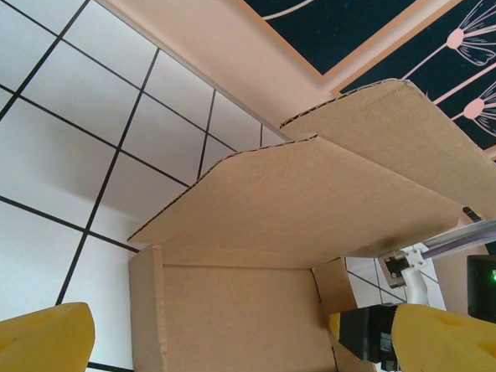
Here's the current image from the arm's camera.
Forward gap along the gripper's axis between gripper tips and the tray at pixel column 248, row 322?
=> 0.195 m
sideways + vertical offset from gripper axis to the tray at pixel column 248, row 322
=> 0.009 m to the right, 0.210 m down
